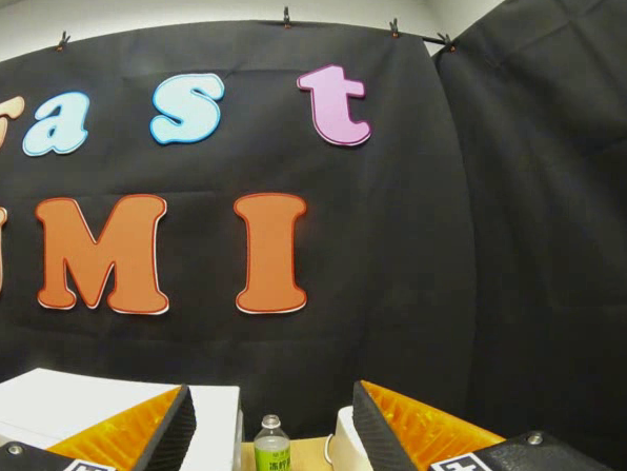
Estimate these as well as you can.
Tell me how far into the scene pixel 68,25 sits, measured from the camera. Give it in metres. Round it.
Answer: Looks like 0.74 metres.
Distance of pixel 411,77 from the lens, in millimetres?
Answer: The camera is 922 millimetres from pixel 411,77.
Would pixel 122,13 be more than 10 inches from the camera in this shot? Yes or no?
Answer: yes
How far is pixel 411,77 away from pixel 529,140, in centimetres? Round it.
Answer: Approximately 44 centimetres.
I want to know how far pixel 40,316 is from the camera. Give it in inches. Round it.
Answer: Approximately 24 inches.
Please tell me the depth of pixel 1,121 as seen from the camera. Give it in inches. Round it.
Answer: The depth is 24 inches.
